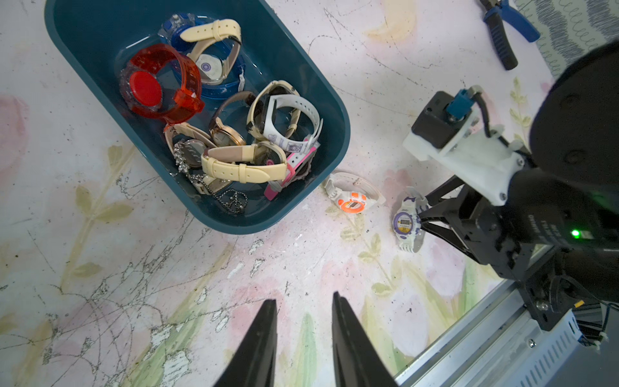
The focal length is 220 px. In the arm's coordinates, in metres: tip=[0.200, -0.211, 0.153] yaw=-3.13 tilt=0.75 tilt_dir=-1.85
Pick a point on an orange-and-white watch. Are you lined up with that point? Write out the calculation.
Orange-and-white watch: pixel (355, 200)
Spot straight below the gripper: (269, 273)
Error right in the image ≈ 0.086 m
Error up in the image ≈ 0.070 m
Image right, in the arm's axes = (cos(yaw), sin(yaw)) = (cos(-3.13), sin(-3.13)) = (-1.000, -0.012)
Image up, in the arm's axes = (-sin(yaw), cos(yaw)) = (0.012, -1.000)
Move = error right × image right + error up × image up = 0.086 × (-1.000, -0.012) + 0.070 × (0.012, -1.000) = (-0.085, -0.071) m
Goal = tip + move = (0.200, -0.211) + (-0.085, -0.071) = (0.115, -0.282) m
Distance to move = √((-0.085)² + (-0.071)²) = 0.111 m
Lined up (within 0.02 m)? 0.111 ≥ 0.02, so no
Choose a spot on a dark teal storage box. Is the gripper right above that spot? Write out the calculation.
Dark teal storage box: pixel (93, 30)
Spot straight below the gripper: (269, 273)
Error right in the image ≈ -0.169 m
Error up in the image ≈ 0.202 m
Image right, in the arm's axes = (cos(yaw), sin(yaw)) = (cos(-3.13), sin(-3.13)) = (-1.000, -0.012)
Image up, in the arm's axes = (-sin(yaw), cos(yaw)) = (0.012, -1.000)
Move = error right × image right + error up × image up = -0.169 × (-1.000, -0.012) + 0.202 × (0.012, -1.000) = (0.171, -0.200) m
Goal = tip + move = (0.200, -0.211) + (0.171, -0.200) = (0.371, -0.411) m
Distance to move = √(0.171² + (-0.200)²) = 0.263 m
Lined up (within 0.02 m)? 0.263 ≥ 0.02, so no
